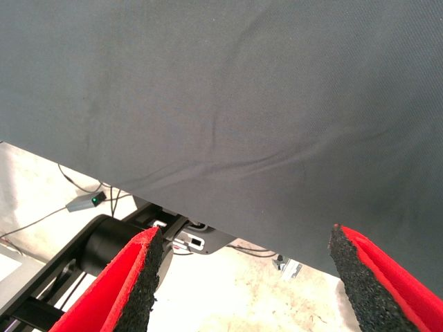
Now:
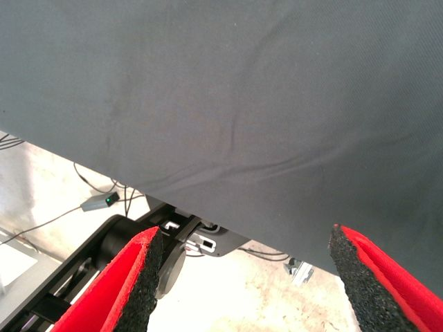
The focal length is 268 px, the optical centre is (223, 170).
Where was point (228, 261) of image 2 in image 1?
[216, 258]
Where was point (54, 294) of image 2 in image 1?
[36, 297]
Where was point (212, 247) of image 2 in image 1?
[201, 245]
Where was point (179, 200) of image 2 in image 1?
[162, 199]
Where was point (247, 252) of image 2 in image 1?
[236, 249]
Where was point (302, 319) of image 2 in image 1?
[291, 313]
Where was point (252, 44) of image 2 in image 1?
[231, 40]
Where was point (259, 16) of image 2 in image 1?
[237, 11]
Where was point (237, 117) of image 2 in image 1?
[217, 114]
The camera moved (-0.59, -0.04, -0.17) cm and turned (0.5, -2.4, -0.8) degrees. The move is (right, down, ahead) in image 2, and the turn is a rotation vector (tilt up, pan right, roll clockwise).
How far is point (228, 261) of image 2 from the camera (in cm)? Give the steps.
In image 1: (216, 258)
Lens distortion: small
Corrected for the turn = (216, 258) rotated by (-0.5, 2.4, 0.8) degrees = (226, 261)
Parallax in x = 226 - 228 = -2 px, too small to triangulate
Estimated depth ≈ 148.0 cm
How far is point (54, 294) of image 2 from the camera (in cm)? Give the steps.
In image 1: (36, 297)
Lens distortion: small
Corrected for the turn = (36, 297) rotated by (-0.5, 2.4, 0.8) degrees = (50, 294)
Parallax in x = 50 - 54 = -4 px, too small to triangulate
Estimated depth ≈ 45.8 cm
